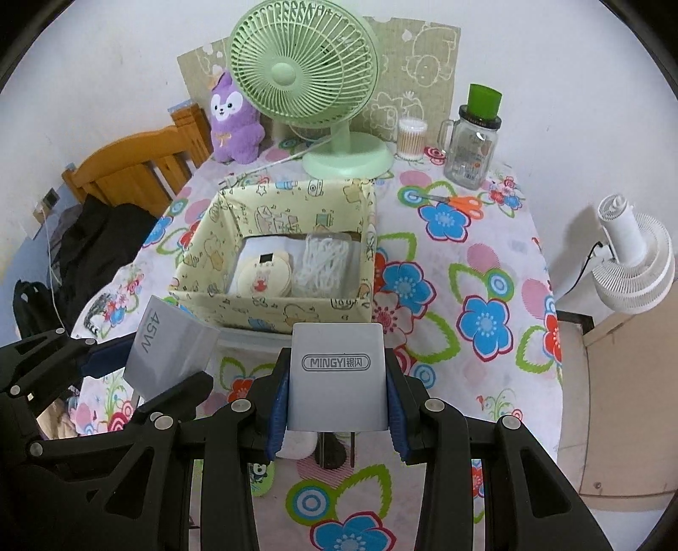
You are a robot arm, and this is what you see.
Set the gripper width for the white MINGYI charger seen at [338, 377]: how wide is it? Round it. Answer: For the white MINGYI charger seen at [338, 377], the width is 4 cm.
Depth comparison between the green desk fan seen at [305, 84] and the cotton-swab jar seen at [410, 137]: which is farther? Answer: Between the cotton-swab jar seen at [410, 137] and the green desk fan seen at [305, 84], the one that lies farther from the camera is the cotton-swab jar.
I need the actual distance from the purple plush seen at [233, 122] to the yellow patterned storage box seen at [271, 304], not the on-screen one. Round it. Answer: The real-world distance between the purple plush seen at [233, 122] and the yellow patterned storage box seen at [271, 304] is approximately 43 cm.
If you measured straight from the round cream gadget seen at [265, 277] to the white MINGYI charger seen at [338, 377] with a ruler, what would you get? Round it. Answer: The round cream gadget seen at [265, 277] and the white MINGYI charger seen at [338, 377] sit about 24 cm from each other.
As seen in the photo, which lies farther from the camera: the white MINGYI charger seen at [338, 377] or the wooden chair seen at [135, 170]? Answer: Comparing how far the white MINGYI charger seen at [338, 377] and the wooden chair seen at [135, 170] are from the camera, the farther is the wooden chair.
